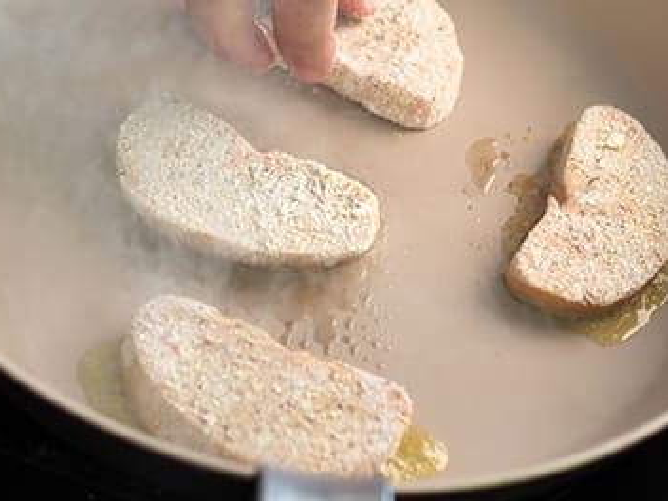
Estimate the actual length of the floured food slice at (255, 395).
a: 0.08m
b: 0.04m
a: 0.08m
